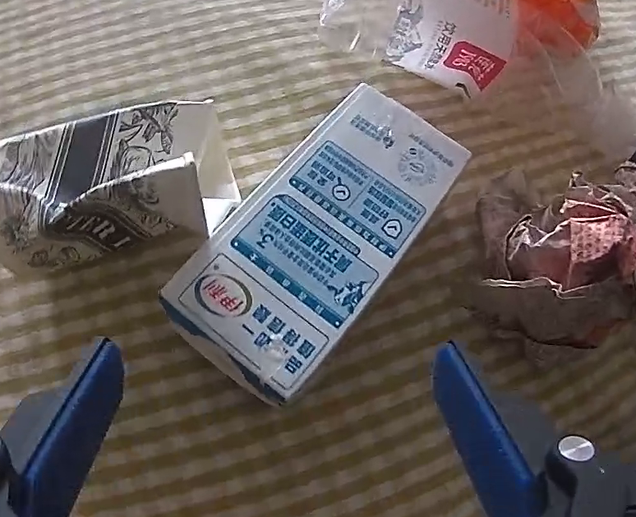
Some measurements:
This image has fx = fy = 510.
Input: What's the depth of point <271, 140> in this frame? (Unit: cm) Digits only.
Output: 21.5
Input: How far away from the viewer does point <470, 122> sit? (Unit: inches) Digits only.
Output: 9.2
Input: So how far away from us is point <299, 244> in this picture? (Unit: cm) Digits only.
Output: 15.6
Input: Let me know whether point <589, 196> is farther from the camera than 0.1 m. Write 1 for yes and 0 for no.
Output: 1
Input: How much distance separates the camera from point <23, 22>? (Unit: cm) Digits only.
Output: 22.4
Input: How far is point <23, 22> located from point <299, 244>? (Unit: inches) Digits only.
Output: 8.4
